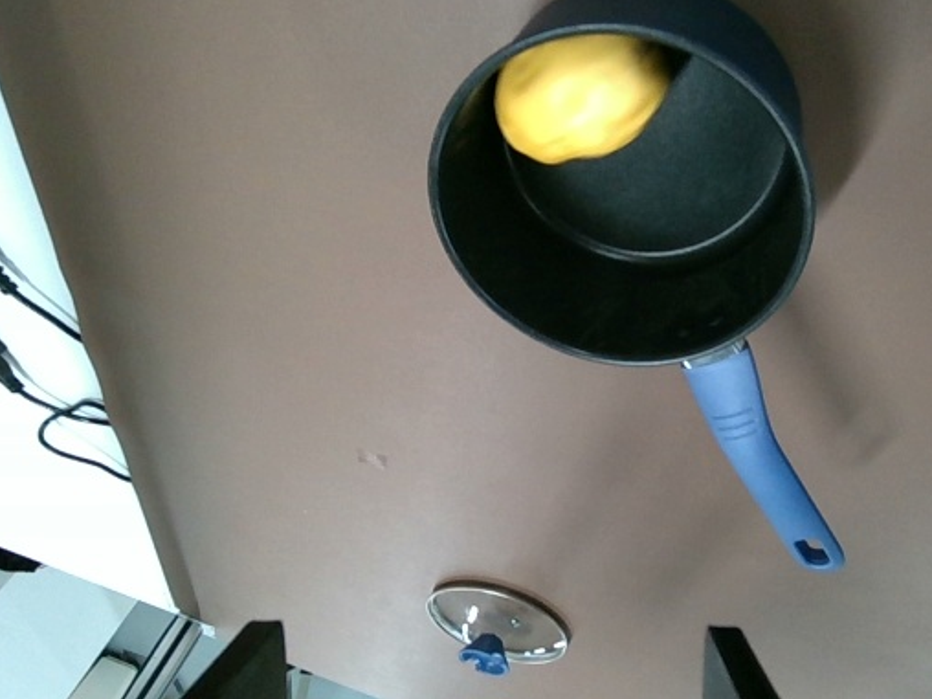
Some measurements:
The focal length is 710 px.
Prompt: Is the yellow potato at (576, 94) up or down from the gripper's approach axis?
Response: up

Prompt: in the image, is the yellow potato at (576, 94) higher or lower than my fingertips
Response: higher

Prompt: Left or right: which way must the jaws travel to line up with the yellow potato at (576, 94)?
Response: right

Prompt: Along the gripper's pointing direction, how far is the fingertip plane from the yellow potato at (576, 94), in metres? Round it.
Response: 0.15 metres

